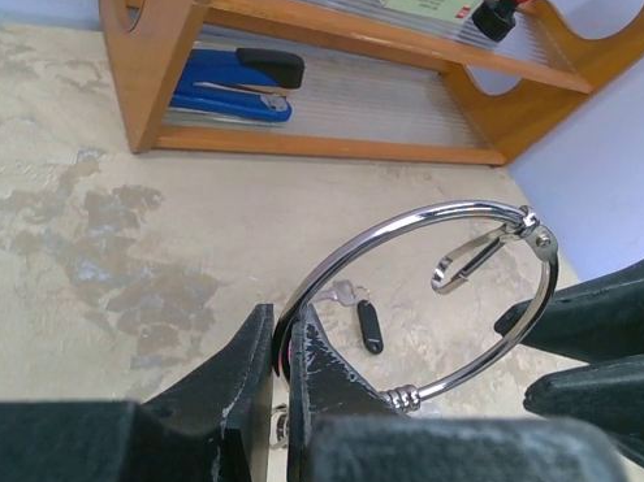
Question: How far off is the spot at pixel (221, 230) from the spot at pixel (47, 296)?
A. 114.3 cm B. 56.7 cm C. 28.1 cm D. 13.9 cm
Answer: D

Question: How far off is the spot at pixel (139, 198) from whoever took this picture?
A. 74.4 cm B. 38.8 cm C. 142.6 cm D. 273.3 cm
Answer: B

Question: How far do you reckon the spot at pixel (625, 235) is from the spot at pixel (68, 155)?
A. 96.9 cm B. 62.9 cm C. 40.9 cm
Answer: B

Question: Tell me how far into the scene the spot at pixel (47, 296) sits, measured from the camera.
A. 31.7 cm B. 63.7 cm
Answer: A

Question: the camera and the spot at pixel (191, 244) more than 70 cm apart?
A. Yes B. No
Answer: B

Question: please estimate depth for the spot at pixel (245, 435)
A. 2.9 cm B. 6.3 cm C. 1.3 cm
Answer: B

